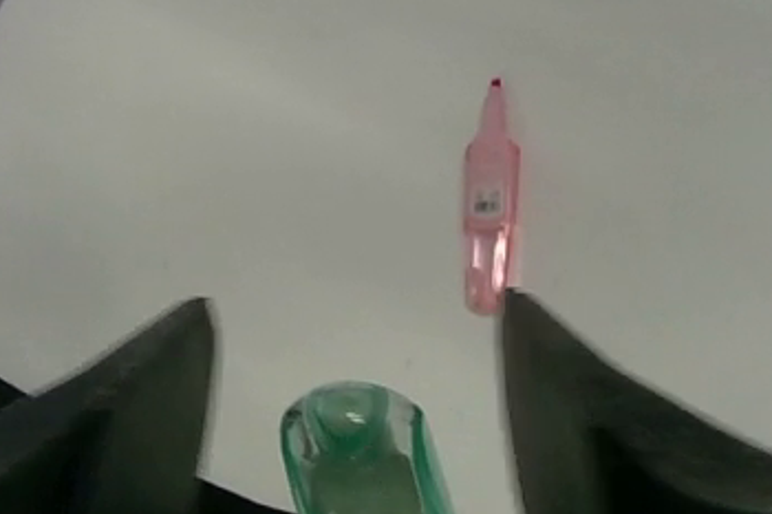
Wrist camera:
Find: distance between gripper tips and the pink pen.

28.2 centimeters

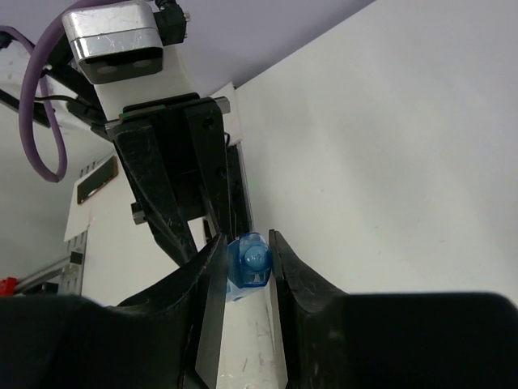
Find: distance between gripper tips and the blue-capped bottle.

1.8 centimeters

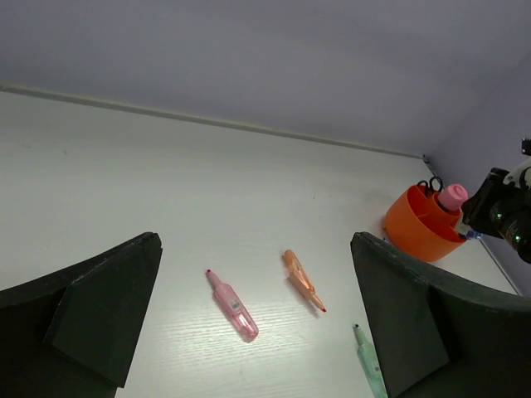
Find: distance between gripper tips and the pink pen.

33.7 centimeters

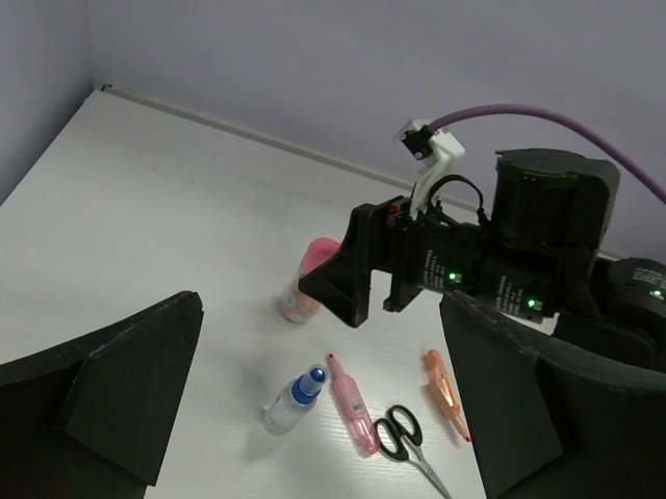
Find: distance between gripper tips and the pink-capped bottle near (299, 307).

32.7 centimeters

